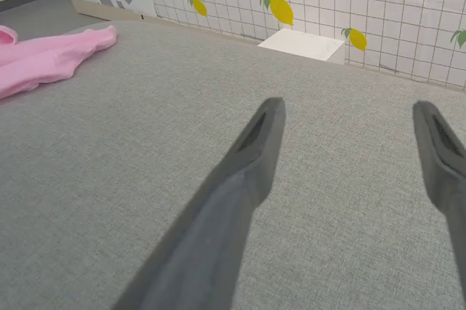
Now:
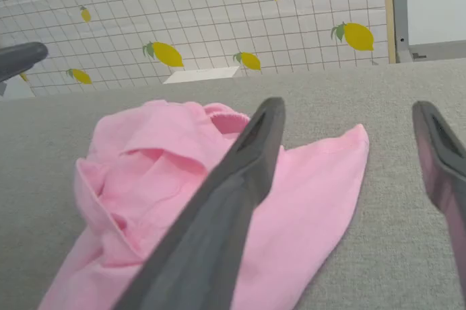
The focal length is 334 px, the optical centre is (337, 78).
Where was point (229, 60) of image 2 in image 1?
[337, 33]
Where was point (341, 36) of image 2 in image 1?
[462, 42]
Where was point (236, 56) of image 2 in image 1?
[344, 31]
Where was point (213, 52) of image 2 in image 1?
[324, 19]
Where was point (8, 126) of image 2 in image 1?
[142, 55]
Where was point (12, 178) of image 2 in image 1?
[141, 121]
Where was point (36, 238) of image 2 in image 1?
[158, 208]
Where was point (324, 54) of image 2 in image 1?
[437, 55]
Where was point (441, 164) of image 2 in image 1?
on the gripper
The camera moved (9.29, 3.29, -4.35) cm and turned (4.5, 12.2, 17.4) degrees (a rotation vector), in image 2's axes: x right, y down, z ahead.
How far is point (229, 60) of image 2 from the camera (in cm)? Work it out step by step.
Match in image 1: (337, 33)
Lens distortion: small
Corrected for the turn = (337, 33) rotated by (-4.5, -12.2, -17.4) degrees = (256, 71)
Disparity in x = 256 - 229 = 27 px
Pixels from centre = 256 - 337 = -81 px
Depth = (focal length * move right - pixels from centre * move ahead) / disparity = (334 * 9.29 - (-81) * (-4.35)) / 27 = (3102.86 - 352.35) / 27 = 2750.51 / 27 = 101.9 cm
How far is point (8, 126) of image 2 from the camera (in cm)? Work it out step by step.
Match in image 1: (142, 55)
Lens distortion: too large to triangulate
Depth ≈ 42.6 cm
